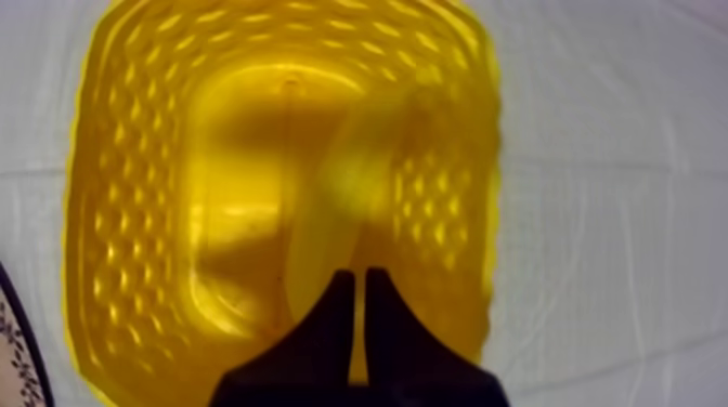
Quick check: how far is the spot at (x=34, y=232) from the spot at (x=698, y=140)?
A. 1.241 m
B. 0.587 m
B
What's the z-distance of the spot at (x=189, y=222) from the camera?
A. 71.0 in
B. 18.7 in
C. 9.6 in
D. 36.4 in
C
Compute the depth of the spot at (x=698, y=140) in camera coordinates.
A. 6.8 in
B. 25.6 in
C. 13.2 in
C
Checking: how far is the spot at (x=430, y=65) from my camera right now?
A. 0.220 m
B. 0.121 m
A
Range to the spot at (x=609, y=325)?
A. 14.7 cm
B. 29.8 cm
B
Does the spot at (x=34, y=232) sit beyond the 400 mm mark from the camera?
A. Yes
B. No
B
